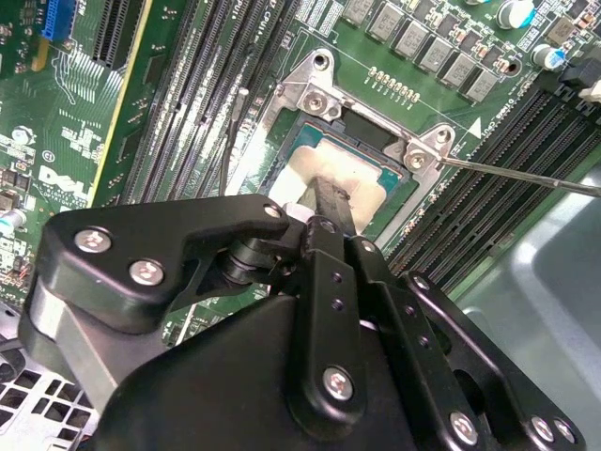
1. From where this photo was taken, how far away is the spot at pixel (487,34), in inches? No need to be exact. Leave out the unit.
5
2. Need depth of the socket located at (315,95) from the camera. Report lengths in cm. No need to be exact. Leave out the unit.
14
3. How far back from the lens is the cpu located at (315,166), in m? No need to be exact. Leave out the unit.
0.15
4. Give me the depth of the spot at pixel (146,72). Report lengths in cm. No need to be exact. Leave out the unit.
12
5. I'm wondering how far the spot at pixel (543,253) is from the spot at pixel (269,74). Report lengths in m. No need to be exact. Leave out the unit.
0.14
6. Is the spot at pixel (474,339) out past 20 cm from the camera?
no
